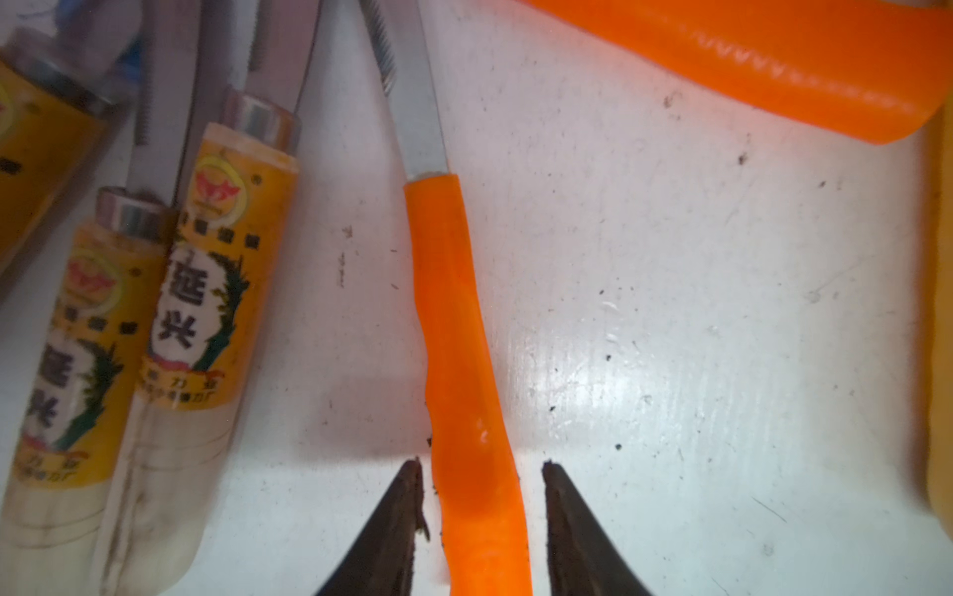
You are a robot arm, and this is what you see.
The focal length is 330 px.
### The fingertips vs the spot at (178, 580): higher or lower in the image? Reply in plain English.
In the image, the fingertips appear higher than the spot at (178, 580).

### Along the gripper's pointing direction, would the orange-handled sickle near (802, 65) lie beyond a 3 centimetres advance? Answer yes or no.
Yes

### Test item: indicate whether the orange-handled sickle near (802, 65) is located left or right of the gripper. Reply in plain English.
Relative to the end effector, the orange-handled sickle near (802, 65) falls on the right.

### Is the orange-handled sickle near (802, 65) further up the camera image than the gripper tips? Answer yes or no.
Yes.

